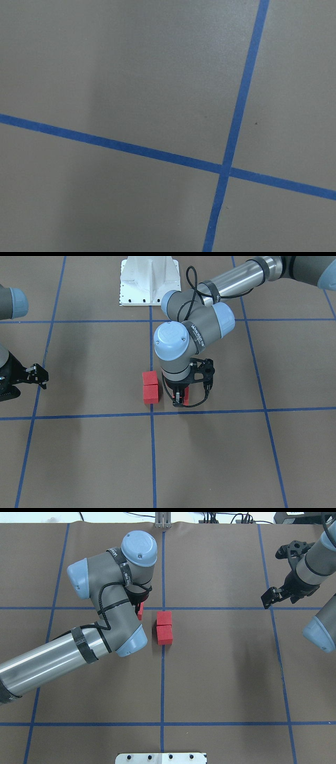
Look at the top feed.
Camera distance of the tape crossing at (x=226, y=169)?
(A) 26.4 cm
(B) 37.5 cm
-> (A) 26.4 cm
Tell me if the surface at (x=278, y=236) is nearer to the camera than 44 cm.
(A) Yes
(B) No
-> (A) Yes
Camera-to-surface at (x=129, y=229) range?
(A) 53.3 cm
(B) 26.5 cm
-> (B) 26.5 cm
